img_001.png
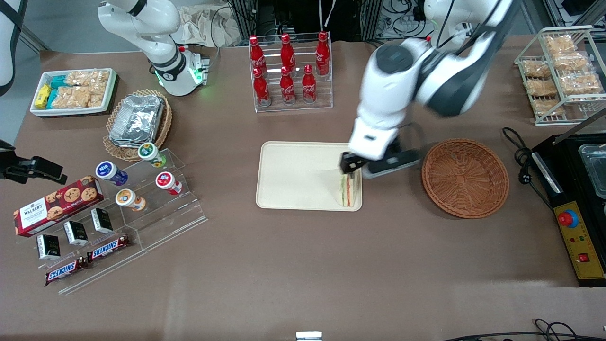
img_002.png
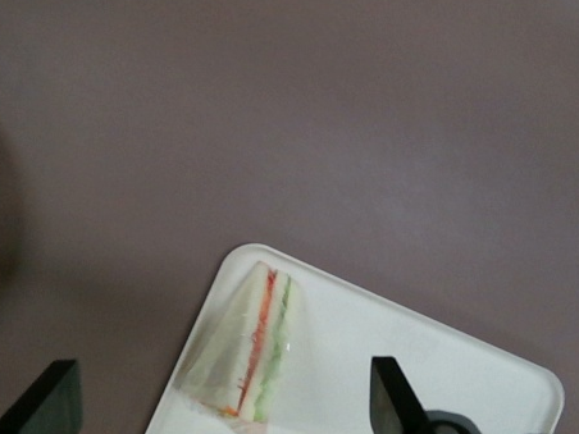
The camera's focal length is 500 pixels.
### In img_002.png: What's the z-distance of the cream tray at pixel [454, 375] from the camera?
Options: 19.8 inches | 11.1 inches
19.8 inches

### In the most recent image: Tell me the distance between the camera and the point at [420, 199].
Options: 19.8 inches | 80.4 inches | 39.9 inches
19.8 inches

